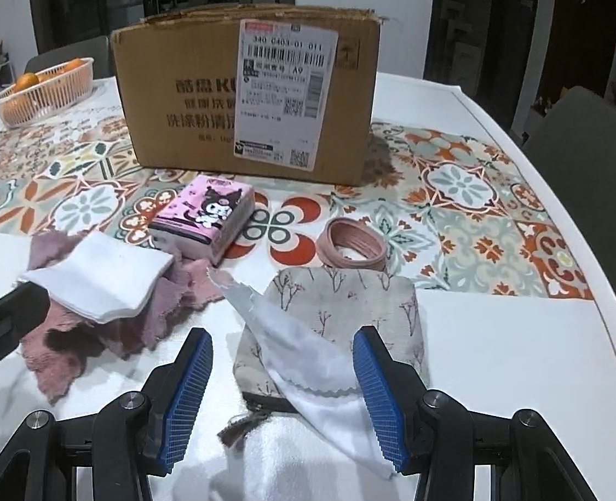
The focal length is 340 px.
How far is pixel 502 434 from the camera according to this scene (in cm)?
6.7

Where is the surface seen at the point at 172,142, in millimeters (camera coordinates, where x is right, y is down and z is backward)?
(-125, -102, -287)

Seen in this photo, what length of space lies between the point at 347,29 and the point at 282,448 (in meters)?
0.259

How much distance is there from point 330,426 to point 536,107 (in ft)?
8.451

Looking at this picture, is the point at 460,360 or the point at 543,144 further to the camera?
the point at 543,144

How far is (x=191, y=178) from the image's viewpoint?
30.2cm

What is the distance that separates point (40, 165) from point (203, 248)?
1.077 feet

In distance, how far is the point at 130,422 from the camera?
0.064 m

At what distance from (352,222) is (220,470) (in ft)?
0.574

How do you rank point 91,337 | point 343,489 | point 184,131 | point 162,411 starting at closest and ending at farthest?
point 162,411 → point 343,489 → point 91,337 → point 184,131

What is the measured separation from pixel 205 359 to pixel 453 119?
1.665 feet

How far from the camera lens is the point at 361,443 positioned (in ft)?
0.461

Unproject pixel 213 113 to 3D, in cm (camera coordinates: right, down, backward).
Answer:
(-7.8, -11.6, -26.1)

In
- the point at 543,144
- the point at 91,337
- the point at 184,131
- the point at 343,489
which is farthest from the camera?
the point at 543,144

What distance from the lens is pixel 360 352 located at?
0.114m

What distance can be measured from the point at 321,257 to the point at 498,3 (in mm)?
3593

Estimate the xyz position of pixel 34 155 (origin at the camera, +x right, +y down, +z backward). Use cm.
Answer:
(-39.1, -13.8, -35.5)

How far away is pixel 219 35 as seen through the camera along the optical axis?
0.694 ft

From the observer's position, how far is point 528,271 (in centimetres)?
23.3

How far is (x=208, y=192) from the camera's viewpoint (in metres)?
0.237

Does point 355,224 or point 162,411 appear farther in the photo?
point 355,224

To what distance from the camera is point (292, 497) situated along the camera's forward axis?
0.403ft
